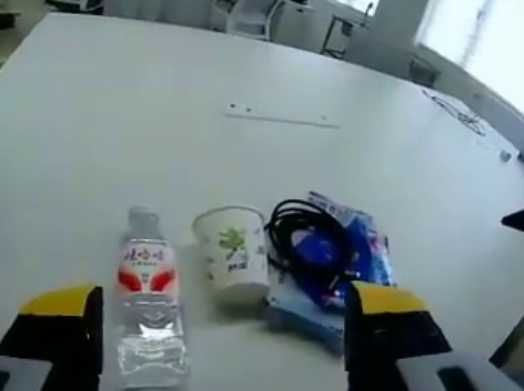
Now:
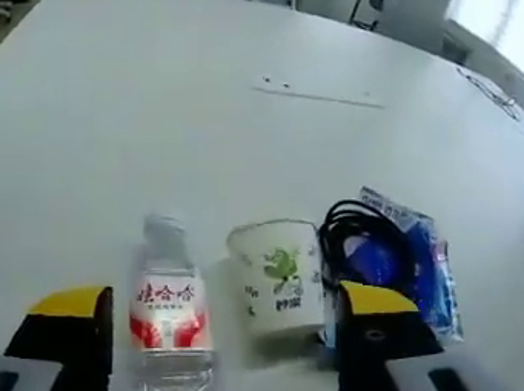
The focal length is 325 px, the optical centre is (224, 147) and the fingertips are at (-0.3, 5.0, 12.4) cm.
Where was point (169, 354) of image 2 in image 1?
[147, 302]
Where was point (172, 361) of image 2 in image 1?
[150, 310]
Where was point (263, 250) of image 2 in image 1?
[218, 229]
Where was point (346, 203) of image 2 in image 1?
[292, 202]
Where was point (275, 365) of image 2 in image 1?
[235, 324]
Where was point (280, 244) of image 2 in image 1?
[232, 225]
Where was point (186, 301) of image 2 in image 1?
[160, 260]
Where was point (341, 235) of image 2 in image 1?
[289, 228]
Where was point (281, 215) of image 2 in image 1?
[234, 204]
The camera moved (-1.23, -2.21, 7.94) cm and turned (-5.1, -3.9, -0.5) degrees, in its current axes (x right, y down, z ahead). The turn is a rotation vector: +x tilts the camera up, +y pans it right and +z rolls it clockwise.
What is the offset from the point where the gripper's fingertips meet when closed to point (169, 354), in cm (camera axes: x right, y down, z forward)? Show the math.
Match in image 1: (147, 302)
Lens distortion: too large to triangulate
Depth ≈ 15.0 cm
Right of the camera ≈ -3.0 cm
Down from the camera ≈ 11.4 cm
Offset = (right, down, depth) - fingertips = (-3.0, 11.4, 15.0) - (-0.3, 5.0, 12.4) = (-2.7, 6.4, 2.6) cm
Between the fingers? no
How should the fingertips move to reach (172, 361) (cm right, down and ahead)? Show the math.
Match in image 1: (150, 310)
Lens distortion: too large to triangulate
Depth ≈ 15.2 cm
Right of the camera ≈ -2.9 cm
Down from the camera ≈ 12.0 cm
Offset = (right, down, depth) - fingertips = (-2.9, 12.0, 15.2) - (-0.3, 5.0, 12.4) = (-2.6, 7.0, 2.8) cm
Between the fingers? no
